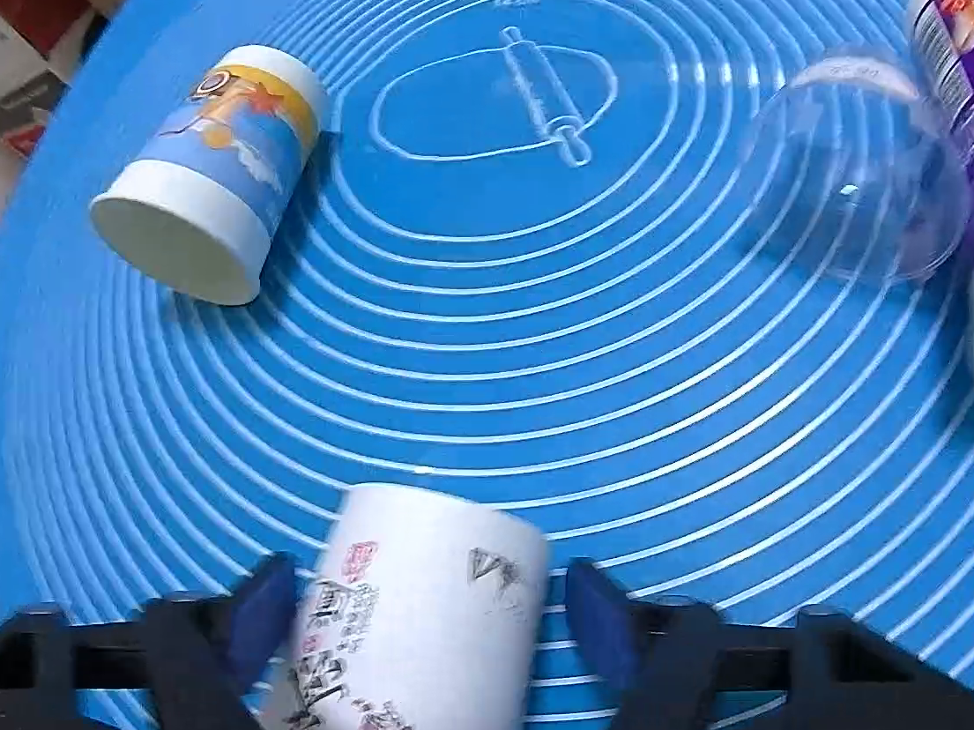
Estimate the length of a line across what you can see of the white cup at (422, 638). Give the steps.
True size ≈ 4.5 cm
Edge pixels: (297, 617), (531, 657)
Size in the image = √((531 − 297)² + (657 − 617)²) = 237 px
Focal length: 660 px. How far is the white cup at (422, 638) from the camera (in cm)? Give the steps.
Depth = focal length × true size ÷ size in the image = 660 × 4.5 ÷ 237 = 12.5 cm
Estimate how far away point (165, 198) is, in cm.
18.4
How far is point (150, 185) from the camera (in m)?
0.185
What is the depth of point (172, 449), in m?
0.224
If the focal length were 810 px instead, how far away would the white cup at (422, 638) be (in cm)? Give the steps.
Depth = focal length × true size ÷ size in the image = 810 × 4.5 ÷ 237 = 15.4 cm
